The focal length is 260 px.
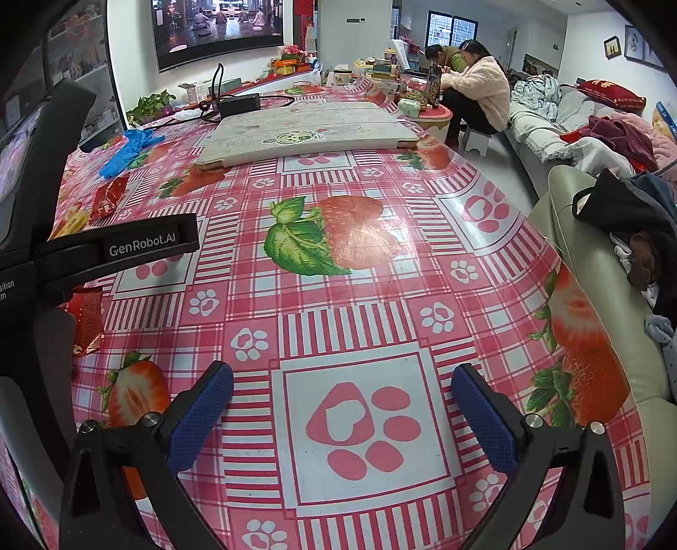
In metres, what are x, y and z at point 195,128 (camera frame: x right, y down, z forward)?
(-0.252, -0.277, 0.334)

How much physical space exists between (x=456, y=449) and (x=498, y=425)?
3.7cm

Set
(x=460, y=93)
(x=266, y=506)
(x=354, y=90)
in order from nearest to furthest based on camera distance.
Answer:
1. (x=266, y=506)
2. (x=354, y=90)
3. (x=460, y=93)

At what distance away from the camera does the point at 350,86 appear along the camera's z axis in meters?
0.44

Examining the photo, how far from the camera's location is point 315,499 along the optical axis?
8.0 cm

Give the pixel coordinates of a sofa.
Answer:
[593, 275]

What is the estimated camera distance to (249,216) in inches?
7.02

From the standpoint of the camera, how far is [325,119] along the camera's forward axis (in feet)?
0.94

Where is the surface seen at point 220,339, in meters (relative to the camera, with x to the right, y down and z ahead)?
(-0.062, 0.026, 0.122)

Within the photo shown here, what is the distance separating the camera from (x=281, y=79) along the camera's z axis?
222.2cm

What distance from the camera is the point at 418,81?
993 millimetres

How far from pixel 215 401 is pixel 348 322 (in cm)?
7.4

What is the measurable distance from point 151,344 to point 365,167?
0.735 feet

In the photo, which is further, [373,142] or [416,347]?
[373,142]

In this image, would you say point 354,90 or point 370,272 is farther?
point 354,90

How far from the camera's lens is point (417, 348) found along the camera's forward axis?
121 millimetres

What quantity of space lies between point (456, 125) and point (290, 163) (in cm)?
172.5

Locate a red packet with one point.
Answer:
(87, 322)

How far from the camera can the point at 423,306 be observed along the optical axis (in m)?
0.14
